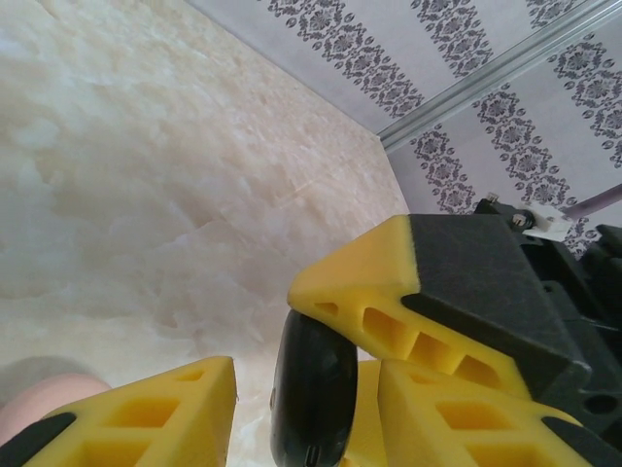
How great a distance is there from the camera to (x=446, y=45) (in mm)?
615

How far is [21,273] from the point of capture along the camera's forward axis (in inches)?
6.69

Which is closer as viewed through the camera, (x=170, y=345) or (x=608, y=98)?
(x=170, y=345)

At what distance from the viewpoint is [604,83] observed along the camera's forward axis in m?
0.60

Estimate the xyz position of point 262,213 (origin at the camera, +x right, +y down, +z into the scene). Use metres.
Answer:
(-0.036, -0.020, 0.336)

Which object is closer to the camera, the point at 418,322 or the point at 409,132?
the point at 418,322

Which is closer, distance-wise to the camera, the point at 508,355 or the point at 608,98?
the point at 508,355

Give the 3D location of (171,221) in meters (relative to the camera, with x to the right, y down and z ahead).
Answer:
(-0.087, -0.010, 0.251)

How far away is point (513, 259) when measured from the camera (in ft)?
0.32

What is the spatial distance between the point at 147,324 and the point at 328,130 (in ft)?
1.36

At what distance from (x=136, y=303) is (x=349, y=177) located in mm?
382

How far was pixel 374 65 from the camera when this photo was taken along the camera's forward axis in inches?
24.11

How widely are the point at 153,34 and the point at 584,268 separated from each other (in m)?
0.35

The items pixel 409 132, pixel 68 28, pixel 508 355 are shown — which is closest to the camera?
pixel 508 355

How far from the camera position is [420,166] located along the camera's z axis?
77.2 cm

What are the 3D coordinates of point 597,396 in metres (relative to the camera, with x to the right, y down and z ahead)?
(0.061, 0.033, 0.079)

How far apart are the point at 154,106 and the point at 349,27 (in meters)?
0.36

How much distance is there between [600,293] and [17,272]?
218 mm

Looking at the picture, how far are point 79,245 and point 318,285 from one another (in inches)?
6.03

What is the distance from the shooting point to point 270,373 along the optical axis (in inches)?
10.33

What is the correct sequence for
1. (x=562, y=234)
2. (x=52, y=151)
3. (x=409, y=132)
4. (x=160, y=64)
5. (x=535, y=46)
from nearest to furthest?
(x=562, y=234) < (x=52, y=151) < (x=160, y=64) < (x=535, y=46) < (x=409, y=132)

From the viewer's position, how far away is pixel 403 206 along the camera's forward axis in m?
0.68

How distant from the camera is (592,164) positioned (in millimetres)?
602
